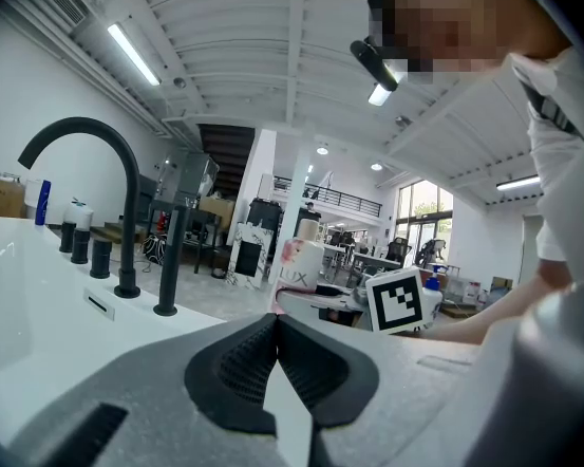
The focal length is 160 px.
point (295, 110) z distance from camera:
2.41 meters.
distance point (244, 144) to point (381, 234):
5.01 meters.
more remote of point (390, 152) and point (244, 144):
Point (244, 144).
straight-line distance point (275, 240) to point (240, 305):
1.45 meters.
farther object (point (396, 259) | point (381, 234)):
Point (381, 234).
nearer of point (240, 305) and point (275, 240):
Point (240, 305).
